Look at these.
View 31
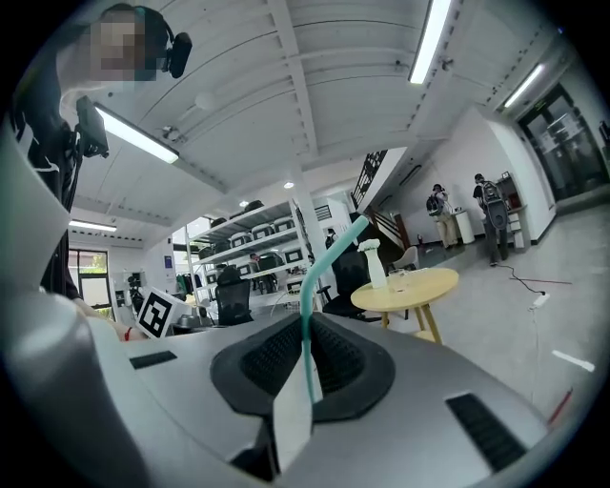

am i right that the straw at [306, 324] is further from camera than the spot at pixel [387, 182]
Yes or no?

no

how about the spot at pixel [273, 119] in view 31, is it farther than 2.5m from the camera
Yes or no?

no

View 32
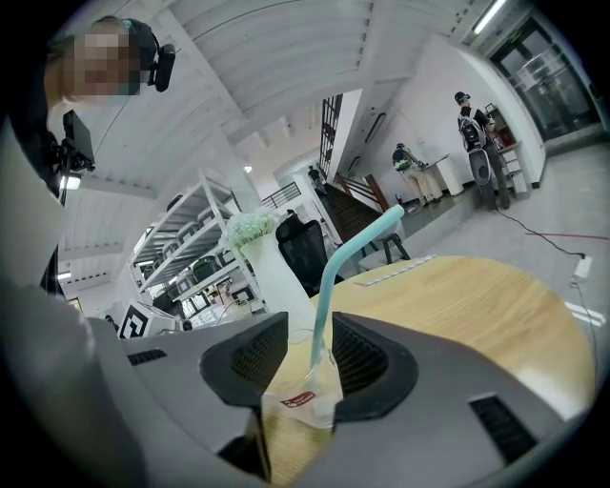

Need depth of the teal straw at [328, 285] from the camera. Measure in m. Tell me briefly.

Roughly 0.09m from the viewpoint.

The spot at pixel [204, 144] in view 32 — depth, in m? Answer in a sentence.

It's roughly 1.61m from the lens.

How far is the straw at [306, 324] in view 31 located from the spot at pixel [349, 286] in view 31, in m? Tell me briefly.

Just about 1.83m.

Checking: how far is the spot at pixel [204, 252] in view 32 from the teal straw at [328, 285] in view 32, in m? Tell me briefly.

Looks like 2.24m.

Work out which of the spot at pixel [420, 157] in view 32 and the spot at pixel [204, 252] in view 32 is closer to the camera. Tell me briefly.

The spot at pixel [204, 252] in view 32, it seems.

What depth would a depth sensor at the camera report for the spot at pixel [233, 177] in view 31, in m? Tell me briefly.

About 2.49m from the camera.

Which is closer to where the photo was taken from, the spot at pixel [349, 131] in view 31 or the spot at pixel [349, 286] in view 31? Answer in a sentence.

The spot at pixel [349, 286] in view 31 is nearer the lens.

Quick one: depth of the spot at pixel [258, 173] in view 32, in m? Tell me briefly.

6.60m, roughly.

